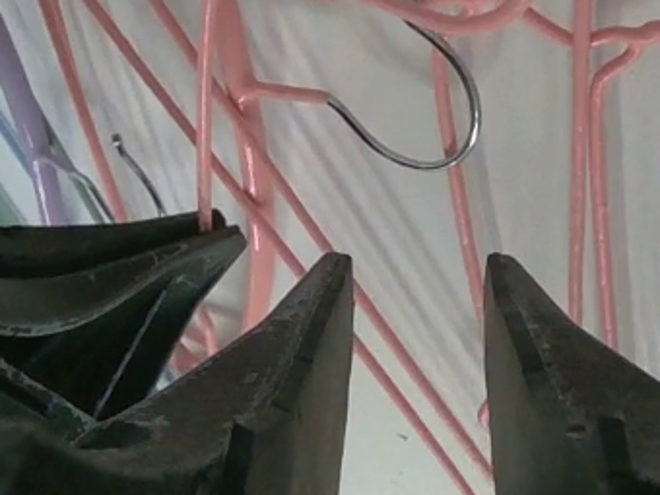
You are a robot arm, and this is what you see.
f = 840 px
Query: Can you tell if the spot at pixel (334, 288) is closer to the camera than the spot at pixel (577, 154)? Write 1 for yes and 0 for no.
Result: 1
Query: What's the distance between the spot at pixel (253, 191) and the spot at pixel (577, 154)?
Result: Just about 14.3 centimeters.
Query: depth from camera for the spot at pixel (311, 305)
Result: It's about 11.6 centimeters away.
